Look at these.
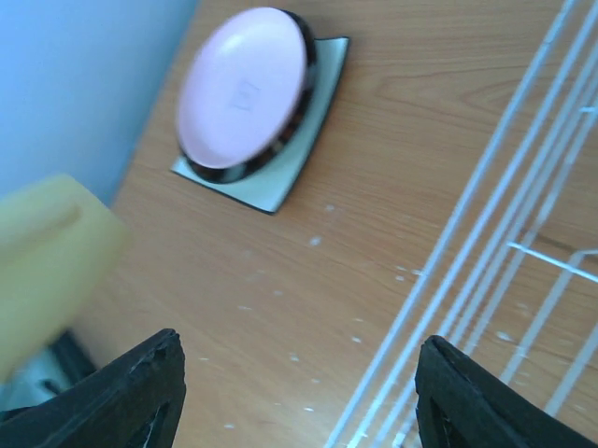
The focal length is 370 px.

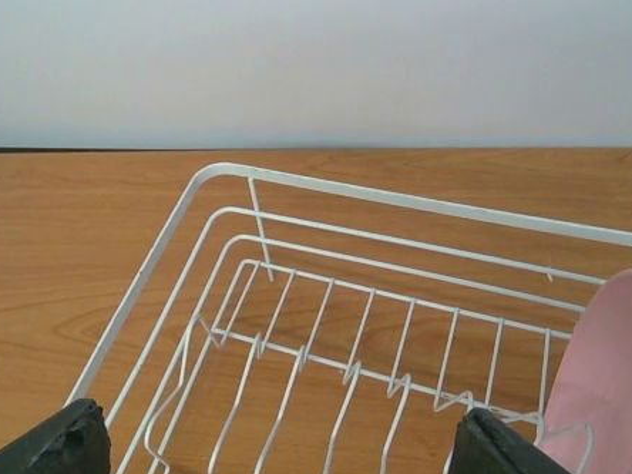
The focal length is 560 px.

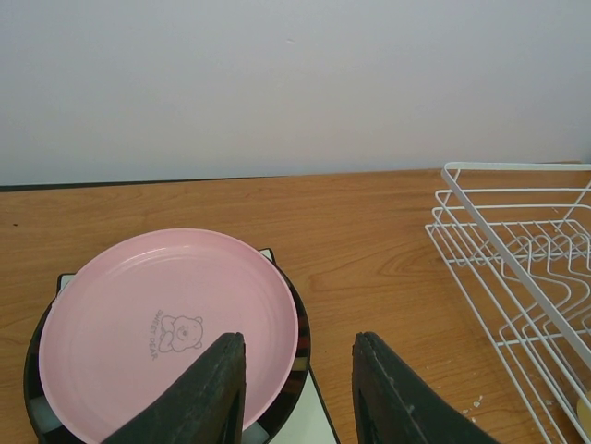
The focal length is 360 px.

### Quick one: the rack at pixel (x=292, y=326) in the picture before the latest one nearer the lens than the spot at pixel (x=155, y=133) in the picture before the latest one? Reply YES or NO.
YES.

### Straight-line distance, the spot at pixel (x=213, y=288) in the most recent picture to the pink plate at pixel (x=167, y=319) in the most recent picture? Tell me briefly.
Around 52 mm, point to point.

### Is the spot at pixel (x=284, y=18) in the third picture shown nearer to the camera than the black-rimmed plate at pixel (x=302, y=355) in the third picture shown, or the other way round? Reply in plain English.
Should be the black-rimmed plate at pixel (x=302, y=355) in the third picture shown.

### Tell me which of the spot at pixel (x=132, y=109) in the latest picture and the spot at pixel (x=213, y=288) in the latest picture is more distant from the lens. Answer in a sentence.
The spot at pixel (x=132, y=109) in the latest picture lies farther out.

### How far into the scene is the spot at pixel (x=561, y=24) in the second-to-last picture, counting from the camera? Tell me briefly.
406 mm from the camera.

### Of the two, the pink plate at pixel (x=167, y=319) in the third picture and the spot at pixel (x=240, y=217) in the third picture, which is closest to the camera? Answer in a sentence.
The closer one is the pink plate at pixel (x=167, y=319) in the third picture.

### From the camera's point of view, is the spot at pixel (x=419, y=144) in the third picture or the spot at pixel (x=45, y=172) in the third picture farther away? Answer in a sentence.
It would be the spot at pixel (x=419, y=144) in the third picture.

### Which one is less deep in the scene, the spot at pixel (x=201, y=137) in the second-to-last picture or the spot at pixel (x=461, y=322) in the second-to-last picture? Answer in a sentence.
The spot at pixel (x=461, y=322) in the second-to-last picture is in front.

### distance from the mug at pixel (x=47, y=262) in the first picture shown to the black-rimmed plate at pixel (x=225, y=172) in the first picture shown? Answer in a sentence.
It comes to 252 mm.

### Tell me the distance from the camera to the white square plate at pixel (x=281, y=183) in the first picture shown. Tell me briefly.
Roughly 407 mm.

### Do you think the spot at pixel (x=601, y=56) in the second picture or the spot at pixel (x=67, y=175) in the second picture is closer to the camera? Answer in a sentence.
The spot at pixel (x=601, y=56) in the second picture sits closer.

